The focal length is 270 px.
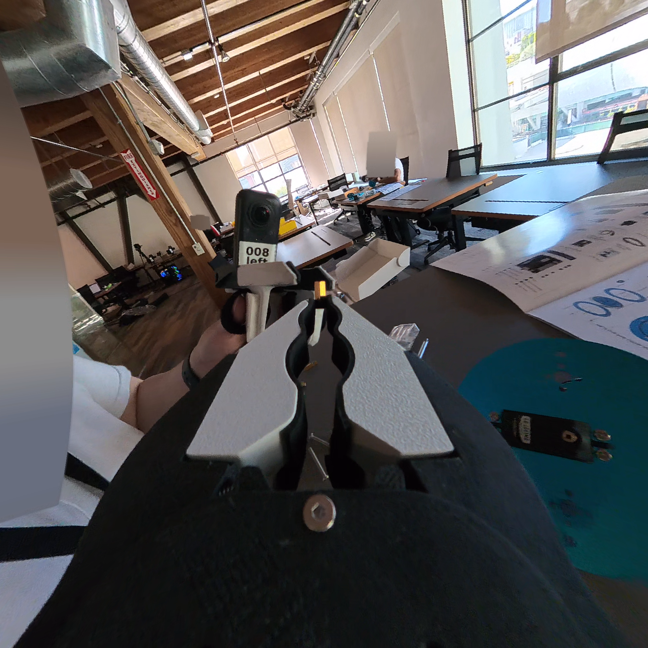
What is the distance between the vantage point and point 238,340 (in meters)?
0.249

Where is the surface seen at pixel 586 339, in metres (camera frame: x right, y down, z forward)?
(0.229, 0.013, 0.237)

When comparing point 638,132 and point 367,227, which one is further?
point 367,227

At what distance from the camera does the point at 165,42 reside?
11.081 feet

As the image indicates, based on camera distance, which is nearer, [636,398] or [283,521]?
[283,521]

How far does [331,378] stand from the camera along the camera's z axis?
31.9 cm

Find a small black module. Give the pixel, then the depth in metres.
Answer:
[547,436], 0.153 metres

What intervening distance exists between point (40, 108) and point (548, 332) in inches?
222.58

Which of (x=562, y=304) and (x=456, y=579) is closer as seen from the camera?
(x=456, y=579)

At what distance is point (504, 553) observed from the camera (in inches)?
1.78

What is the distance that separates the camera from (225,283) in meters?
0.224

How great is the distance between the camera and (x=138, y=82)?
3631 millimetres

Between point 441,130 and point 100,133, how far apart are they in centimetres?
556.0

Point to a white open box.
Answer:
(375, 266)

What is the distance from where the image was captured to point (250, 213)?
0.271 m

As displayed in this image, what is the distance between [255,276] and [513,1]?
16.496 feet

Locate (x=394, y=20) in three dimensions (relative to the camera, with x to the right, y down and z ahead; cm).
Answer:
(110.1, -476.7, 427.4)

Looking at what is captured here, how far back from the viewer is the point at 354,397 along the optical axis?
0.079 metres

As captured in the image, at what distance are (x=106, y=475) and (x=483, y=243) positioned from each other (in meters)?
0.578
